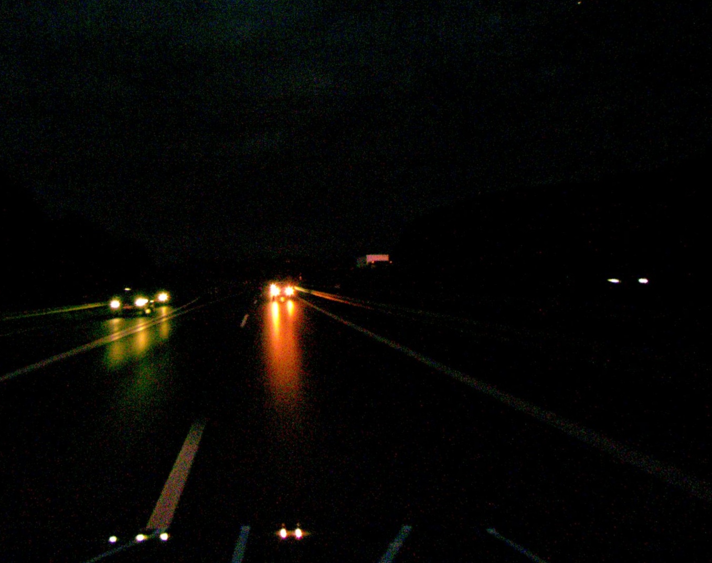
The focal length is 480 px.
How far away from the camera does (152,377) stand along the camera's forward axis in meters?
8.02

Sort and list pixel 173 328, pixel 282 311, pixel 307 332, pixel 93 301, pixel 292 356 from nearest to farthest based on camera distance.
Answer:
pixel 292 356 < pixel 307 332 < pixel 173 328 < pixel 282 311 < pixel 93 301

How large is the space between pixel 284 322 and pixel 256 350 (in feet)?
23.6

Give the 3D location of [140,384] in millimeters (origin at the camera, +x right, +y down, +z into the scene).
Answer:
(-3513, 1720, 7362)

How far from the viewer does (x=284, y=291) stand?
44284 mm

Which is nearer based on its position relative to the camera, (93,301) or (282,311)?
(282,311)

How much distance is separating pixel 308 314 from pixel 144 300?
9608mm

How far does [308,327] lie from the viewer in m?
16.5

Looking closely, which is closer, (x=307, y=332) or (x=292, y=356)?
(x=292, y=356)

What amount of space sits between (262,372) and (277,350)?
9.68ft

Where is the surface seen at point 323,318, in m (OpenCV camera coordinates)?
(-1.32, 1.54, 20.00)

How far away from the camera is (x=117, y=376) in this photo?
8055 mm

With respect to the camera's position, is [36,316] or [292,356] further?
[36,316]

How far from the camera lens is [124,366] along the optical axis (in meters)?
8.99

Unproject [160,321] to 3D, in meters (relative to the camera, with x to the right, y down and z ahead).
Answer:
(-8.53, 1.76, 19.95)

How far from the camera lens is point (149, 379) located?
7830 mm

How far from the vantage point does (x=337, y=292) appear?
28.0m

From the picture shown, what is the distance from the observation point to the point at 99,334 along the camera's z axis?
14710mm

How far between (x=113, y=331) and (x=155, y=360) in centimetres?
736

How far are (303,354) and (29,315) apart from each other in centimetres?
1542

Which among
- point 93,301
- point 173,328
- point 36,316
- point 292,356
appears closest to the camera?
point 292,356

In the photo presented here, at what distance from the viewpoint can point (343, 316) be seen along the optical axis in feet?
66.6

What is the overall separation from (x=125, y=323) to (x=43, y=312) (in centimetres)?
548
